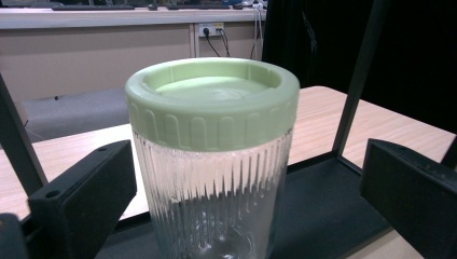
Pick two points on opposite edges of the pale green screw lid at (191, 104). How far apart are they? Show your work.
Physical size: about 6.7 cm
Edge pixels: (128, 104), (296, 104)
Size in the image = 296 - 128 = 168 px
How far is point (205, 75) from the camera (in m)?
0.134
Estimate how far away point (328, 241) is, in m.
0.194
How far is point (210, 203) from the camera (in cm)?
9.7
